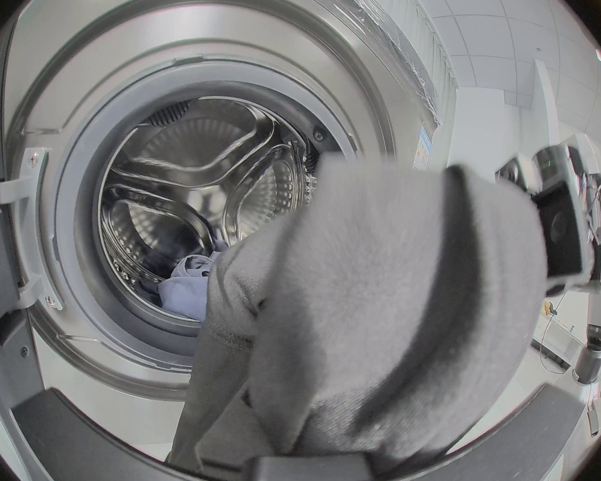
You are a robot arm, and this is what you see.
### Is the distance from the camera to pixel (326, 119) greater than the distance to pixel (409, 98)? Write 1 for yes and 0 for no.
0

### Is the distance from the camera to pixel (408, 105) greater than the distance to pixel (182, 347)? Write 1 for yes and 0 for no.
1

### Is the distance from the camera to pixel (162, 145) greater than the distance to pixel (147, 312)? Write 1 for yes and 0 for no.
1

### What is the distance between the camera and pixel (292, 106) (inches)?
5

